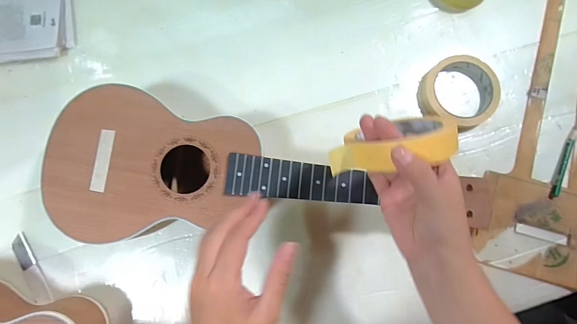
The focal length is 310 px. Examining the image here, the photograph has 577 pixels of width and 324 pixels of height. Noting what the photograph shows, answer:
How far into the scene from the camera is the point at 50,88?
0.429 m

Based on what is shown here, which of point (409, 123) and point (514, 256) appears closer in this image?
point (409, 123)

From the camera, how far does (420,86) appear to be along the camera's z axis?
0.432m

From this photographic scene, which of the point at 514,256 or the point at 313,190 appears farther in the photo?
the point at 514,256

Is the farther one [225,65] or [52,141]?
[225,65]

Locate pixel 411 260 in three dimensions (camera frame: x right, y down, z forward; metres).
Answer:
(0.107, 0.086, 0.273)

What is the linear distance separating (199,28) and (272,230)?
306 millimetres

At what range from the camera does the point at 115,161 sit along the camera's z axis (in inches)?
13.54

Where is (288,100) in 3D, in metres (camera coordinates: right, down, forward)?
(0.000, -0.086, 0.436)

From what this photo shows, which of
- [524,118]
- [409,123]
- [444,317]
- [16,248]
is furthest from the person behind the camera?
[524,118]

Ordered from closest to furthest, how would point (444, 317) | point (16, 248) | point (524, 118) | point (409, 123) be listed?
point (444, 317)
point (409, 123)
point (16, 248)
point (524, 118)

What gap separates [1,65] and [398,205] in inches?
21.17

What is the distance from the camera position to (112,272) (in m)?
0.393

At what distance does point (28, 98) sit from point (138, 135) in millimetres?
210

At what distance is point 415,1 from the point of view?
0.458 metres

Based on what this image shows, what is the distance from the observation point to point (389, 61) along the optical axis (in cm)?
44.4

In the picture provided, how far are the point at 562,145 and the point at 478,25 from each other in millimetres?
202

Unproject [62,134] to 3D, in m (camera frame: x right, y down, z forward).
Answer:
(-0.246, -0.030, 0.341)

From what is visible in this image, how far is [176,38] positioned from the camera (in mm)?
449

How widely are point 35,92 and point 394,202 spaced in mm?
483

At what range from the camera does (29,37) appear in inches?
16.75

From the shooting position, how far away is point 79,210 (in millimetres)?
330

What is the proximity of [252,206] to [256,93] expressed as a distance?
21.0 cm
